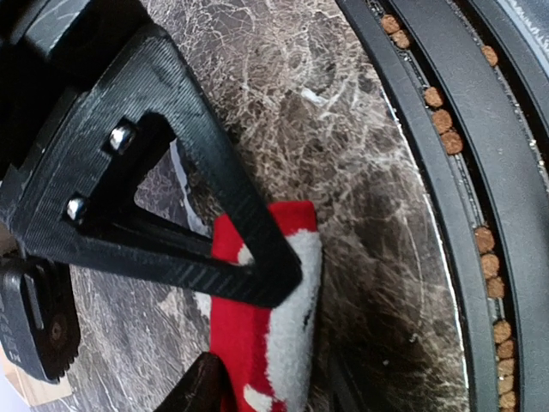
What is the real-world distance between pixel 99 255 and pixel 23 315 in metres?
0.046

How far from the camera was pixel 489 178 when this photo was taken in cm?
7.4

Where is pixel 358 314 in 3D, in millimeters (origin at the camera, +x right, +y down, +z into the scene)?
(31, 37, 94)

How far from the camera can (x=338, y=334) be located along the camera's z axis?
0.097 m

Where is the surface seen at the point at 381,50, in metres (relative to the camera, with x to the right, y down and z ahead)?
(0.042, -0.058, 0.092)

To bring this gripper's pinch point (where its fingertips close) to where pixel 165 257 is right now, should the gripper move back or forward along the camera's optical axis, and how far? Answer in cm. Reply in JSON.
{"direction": "back", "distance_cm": 1.7}

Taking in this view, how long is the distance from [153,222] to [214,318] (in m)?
0.039

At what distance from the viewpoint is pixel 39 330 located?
77 mm

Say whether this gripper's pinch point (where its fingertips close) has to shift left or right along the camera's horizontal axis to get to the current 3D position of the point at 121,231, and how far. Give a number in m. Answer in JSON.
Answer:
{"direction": "left", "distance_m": 0.044}

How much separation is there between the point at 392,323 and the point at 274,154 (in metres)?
0.075

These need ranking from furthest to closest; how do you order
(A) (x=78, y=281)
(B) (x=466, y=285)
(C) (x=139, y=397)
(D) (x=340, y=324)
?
(A) (x=78, y=281), (C) (x=139, y=397), (D) (x=340, y=324), (B) (x=466, y=285)

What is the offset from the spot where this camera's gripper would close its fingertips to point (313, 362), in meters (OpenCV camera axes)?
(0.015, 0.007, 0.010)

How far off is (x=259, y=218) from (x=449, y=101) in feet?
0.243

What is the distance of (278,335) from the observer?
0.083 meters

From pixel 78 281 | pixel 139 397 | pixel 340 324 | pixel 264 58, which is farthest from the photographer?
pixel 78 281

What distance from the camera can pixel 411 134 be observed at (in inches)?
3.45

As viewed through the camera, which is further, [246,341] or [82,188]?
[246,341]

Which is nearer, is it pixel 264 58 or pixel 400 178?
pixel 400 178

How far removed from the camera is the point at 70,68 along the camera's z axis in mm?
44

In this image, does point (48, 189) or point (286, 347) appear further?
point (286, 347)

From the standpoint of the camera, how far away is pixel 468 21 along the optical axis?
0.255ft

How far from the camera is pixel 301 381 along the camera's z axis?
0.083 m

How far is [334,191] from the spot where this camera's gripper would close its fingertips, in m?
0.062

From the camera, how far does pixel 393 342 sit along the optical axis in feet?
0.285

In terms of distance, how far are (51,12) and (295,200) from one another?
0.093 metres

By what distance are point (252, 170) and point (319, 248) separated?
0.043m

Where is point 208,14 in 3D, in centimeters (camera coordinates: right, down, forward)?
(-3.2, -10.7, 13.7)
